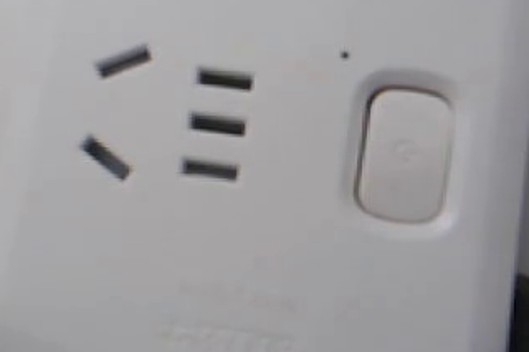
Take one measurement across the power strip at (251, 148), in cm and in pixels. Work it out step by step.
Physical size ≈ 6.6 cm
Edge pixels: (19, 124), (523, 178)
Size in pixels = √((523 − 19)² + (178 − 124)²) = 507 px
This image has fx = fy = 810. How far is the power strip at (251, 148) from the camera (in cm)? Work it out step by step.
Depth = focal length × physical size ÷ size in pixels = 810 × 6.6 ÷ 507 = 10.5 cm
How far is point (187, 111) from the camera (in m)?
0.106
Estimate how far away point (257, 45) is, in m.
0.107
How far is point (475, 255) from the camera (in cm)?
10.1
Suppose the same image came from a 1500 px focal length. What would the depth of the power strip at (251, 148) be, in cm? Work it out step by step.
Depth = focal length × physical size ÷ size in pixels = 1500 × 6.6 ÷ 507 = 19.5 cm
